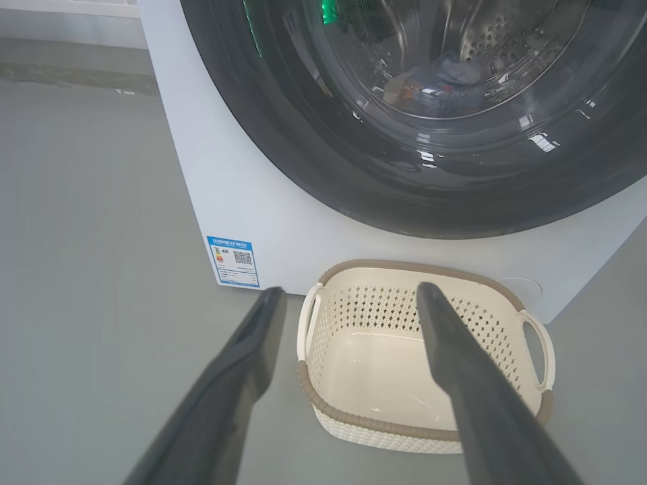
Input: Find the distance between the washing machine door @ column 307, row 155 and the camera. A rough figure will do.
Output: ~33 centimetres
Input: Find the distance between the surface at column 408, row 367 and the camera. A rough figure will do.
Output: ~49 centimetres
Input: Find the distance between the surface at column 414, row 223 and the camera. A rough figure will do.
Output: ~36 centimetres
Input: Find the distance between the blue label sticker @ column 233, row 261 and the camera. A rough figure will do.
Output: ~53 centimetres
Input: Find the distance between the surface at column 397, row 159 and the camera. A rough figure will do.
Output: ~33 centimetres
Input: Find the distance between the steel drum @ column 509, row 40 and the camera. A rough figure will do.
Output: ~28 centimetres
